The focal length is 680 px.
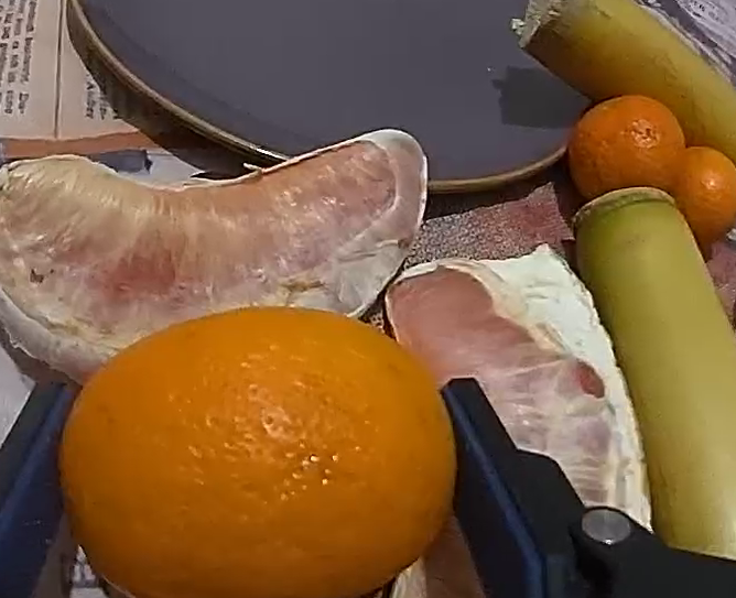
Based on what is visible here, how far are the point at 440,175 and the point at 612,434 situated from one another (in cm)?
8.5

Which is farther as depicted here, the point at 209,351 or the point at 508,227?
the point at 508,227

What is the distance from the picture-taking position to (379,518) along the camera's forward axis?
0.088m

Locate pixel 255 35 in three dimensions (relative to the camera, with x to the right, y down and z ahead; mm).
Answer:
(-36, -86, 209)

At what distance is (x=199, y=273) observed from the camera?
13.3 centimetres

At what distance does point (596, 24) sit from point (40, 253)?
0.541 feet

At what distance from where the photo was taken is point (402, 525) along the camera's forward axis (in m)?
0.091

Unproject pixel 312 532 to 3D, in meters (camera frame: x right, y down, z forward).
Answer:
(-0.006, 0.030, 0.083)

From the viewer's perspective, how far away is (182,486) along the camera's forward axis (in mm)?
79

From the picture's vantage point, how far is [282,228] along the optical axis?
0.143 m

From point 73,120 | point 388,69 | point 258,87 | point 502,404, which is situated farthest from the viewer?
point 388,69

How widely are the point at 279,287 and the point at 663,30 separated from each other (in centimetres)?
15.4

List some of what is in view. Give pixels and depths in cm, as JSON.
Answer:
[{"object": "empty purple plate", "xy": [292, 4], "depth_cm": 22.4}, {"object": "plain orange", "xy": [259, 461], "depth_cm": 8.1}]

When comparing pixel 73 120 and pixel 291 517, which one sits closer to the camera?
pixel 291 517

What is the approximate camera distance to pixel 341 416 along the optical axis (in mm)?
88

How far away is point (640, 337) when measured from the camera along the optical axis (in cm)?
15.3

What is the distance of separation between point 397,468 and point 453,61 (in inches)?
7.10

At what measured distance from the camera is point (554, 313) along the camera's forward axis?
0.524 feet
